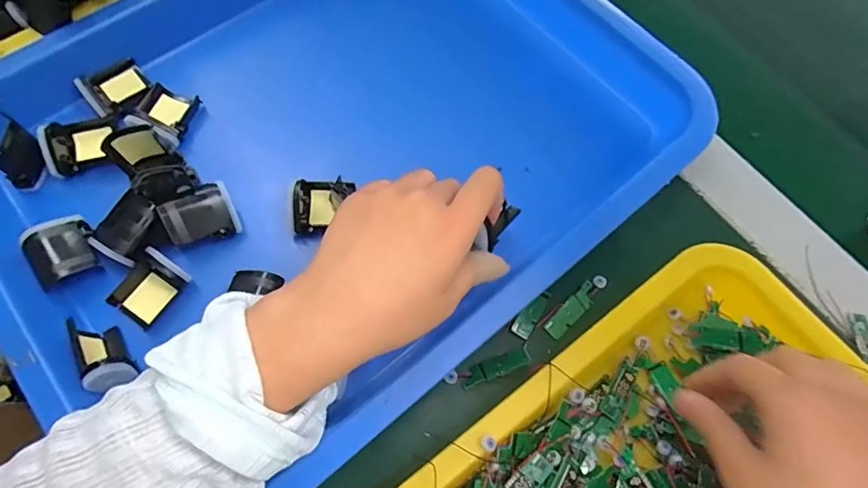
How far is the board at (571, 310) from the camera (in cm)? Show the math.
Edges: (593, 287), (548, 334)
Real size ≈ 4.2 cm
Apparent size = √((593 - 548)² + (334 - 287)²) = 65 px
Focal length ≈ 500 px
Distance = focal length × real size / apparent size = 500 × 4.2 / 65 = 32.3 cm
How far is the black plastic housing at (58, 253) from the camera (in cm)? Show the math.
Edges: (26, 260), (92, 229)
Real size ≈ 4.4 cm
Apparent size = √((92 - 26)² + (260 - 229)²) = 73 px
Distance = focal length × real size / apparent size = 500 × 4.4 / 73 = 30.1 cm
